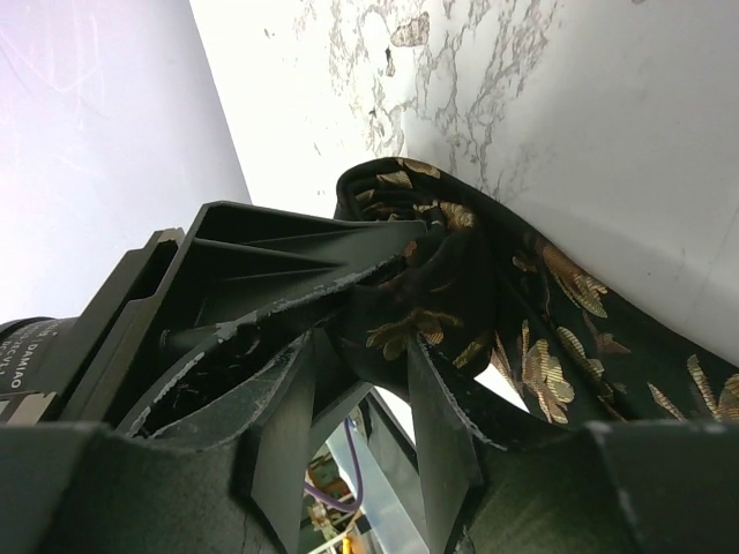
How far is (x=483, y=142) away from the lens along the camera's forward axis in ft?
0.466

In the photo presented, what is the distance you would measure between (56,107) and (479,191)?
59.7 cm

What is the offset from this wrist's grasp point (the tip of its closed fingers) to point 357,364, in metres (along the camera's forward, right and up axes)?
(-0.008, -0.001, -0.006)

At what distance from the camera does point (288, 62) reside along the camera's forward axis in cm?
28.2

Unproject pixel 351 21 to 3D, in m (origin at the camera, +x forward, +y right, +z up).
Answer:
(0.188, -0.007, 0.108)

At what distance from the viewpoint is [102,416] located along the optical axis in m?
0.091

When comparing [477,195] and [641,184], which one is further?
[477,195]

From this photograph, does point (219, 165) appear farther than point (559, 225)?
Yes

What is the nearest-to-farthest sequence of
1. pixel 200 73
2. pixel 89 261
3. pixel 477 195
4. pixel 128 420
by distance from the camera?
pixel 128 420 → pixel 477 195 → pixel 200 73 → pixel 89 261

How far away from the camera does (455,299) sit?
0.140 m

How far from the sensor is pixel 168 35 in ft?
1.816

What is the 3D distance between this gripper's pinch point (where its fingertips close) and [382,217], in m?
0.058

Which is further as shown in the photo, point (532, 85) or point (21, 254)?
point (21, 254)

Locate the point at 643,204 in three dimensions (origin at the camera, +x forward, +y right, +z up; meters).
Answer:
(0.100, 0.062, 0.016)

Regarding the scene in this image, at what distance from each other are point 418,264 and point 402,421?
0.255 metres

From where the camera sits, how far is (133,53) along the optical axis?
548 millimetres

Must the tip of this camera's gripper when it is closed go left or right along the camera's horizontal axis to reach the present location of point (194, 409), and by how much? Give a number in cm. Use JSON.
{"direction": "left", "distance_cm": 3.8}

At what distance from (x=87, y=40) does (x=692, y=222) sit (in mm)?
643

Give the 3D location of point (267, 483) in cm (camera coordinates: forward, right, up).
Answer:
(7.5, -1.7, -3.5)

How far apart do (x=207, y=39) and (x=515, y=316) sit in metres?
0.501

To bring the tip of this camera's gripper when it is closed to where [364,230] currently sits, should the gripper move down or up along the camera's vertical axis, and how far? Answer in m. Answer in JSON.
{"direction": "up", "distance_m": 0.038}

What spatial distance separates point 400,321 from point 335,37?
0.481ft

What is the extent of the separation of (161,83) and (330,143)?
0.430 m

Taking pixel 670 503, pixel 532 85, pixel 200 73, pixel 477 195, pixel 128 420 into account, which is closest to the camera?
pixel 670 503

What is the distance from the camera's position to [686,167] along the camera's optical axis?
8.9 centimetres

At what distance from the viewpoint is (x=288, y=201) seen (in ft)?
1.433

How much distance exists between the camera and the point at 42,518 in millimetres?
30
